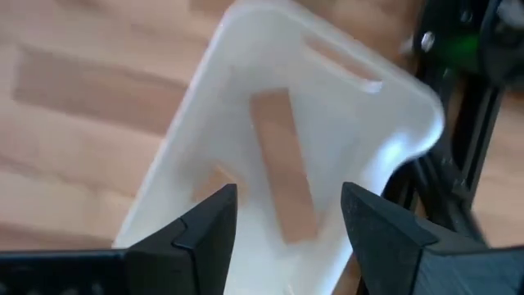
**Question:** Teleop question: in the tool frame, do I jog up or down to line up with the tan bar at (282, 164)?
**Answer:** down

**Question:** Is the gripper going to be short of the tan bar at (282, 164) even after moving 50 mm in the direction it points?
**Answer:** yep

